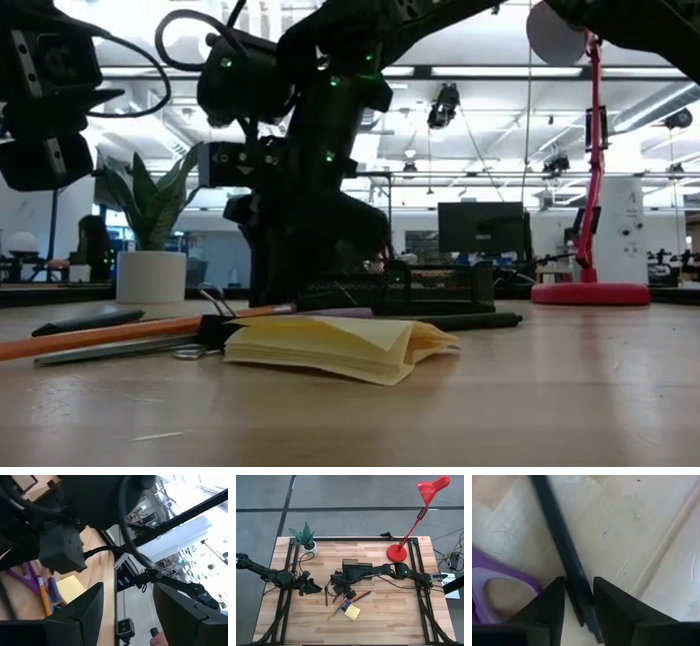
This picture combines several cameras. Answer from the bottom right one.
Tell me which of the point at (637, 603) and the point at (619, 583) is more distant from the lens. Answer: The point at (619, 583)
Let me know the depth of the thin dark pen at (560, 539). A rough figure will do. Answer: 4 inches
Which object has the greater depth, the point at (521, 611) or the point at (571, 481)? Answer: The point at (571, 481)
If I'm looking through this camera, how far away is the point at (583, 609)? A rough figure will do. Answer: 4 inches
Tell me the distance from the viewpoint to the point at (695, 598). A rough figure will do. Answer: 5 inches
I'd like the distance from the camera to the point at (584, 626). A rough figure will do. Answer: 5 inches
